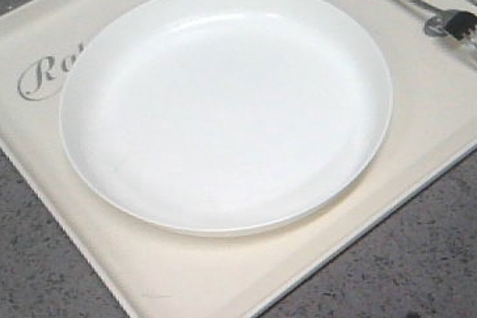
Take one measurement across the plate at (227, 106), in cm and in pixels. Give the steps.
Real size ≈ 18.2 cm
Opposite edges: (60, 109), (391, 109)
Size in the image = 391 - 60 = 331 px
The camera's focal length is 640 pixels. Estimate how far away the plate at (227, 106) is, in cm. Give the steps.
Distance from the camera = focal length × real size / size in the image = 640 × 18.2 / 331 = 35.2 cm
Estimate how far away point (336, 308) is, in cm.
30.6
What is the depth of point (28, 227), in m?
0.339
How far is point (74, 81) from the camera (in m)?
0.367
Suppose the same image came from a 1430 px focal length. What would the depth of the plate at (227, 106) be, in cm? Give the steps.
Distance from the camera = focal length × real size / size in the image = 1430 × 18.2 / 331 = 78.6 cm
